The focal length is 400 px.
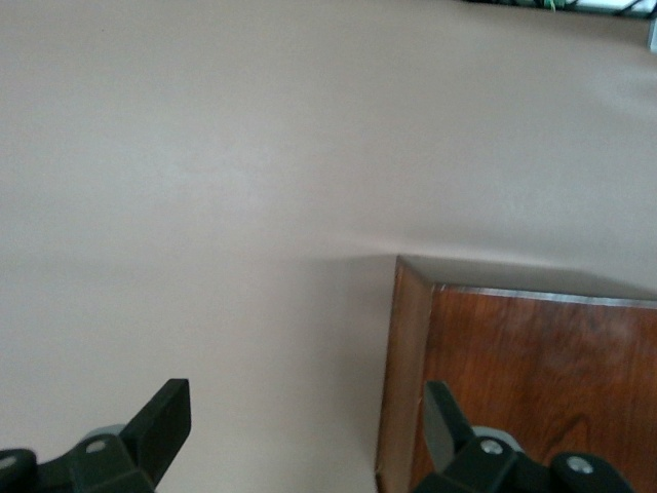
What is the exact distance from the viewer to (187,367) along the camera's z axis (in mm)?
600

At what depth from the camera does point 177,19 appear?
542 millimetres

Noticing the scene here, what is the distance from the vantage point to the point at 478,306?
1.205ft

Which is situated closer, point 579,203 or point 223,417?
point 579,203

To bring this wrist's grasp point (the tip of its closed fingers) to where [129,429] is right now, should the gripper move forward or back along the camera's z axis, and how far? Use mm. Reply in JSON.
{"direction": "back", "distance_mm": 48}

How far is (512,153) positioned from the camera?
1.835ft

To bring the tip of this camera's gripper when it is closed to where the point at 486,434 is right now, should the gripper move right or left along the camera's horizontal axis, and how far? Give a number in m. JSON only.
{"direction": "right", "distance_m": 0.058}

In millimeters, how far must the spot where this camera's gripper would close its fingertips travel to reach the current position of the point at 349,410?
478

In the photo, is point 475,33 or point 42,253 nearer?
point 475,33

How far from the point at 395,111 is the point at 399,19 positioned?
12.3cm

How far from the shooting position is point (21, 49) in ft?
1.800

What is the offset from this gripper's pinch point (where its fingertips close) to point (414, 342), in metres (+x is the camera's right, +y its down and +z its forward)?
(0.097, 0.035, 0.256)

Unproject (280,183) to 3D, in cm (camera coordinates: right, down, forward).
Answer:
(-7.3, -9.6, 56.7)

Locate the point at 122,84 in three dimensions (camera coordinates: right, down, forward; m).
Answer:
(-0.293, -0.233, 0.552)

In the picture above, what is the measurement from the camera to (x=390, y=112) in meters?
0.555

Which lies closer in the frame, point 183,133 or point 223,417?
point 183,133

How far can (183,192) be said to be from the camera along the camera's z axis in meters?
0.570

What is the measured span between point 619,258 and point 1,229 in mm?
904

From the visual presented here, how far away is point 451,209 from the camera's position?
0.568m

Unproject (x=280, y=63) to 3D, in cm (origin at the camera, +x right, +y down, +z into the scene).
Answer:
(-7.1, -26.0, 54.8)

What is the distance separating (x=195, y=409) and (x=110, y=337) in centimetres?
16.9

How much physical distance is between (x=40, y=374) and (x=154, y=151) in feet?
1.262

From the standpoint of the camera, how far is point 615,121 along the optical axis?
0.554m

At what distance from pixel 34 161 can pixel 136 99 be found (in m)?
0.174

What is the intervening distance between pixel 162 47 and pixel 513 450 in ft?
2.041
